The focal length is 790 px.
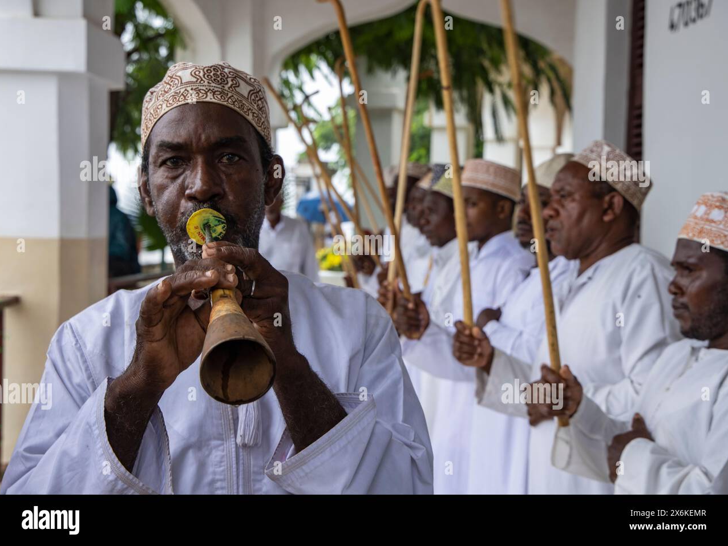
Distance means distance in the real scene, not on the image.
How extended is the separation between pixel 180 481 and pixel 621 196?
223 centimetres

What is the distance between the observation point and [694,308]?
7.61 ft

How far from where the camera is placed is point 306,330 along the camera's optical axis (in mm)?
1738

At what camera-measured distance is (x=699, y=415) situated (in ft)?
7.35

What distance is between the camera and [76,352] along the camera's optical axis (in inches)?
64.6

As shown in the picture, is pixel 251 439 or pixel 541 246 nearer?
pixel 251 439

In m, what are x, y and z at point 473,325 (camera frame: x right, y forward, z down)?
(0.40, 2.89, 0.19)

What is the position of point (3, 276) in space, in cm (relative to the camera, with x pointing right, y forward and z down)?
(-201, 444, 2)

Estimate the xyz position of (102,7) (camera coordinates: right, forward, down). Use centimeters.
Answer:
(-151, 461, -154)

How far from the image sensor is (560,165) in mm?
4441

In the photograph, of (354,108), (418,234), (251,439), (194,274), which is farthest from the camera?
(354,108)

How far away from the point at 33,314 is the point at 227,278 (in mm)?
3597

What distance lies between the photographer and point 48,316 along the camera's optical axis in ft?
14.6

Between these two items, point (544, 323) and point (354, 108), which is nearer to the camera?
point (544, 323)

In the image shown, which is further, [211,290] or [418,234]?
[418,234]

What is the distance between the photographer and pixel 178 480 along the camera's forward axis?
1617mm

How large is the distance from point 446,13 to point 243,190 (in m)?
6.97

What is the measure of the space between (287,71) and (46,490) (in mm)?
11216

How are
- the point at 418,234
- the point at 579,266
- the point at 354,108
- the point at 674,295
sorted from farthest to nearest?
the point at 354,108 → the point at 418,234 → the point at 579,266 → the point at 674,295

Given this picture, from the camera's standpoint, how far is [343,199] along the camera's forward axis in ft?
15.6

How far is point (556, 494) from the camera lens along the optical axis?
2.88 meters

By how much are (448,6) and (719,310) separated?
6.10 meters

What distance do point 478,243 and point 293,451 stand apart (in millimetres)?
3245
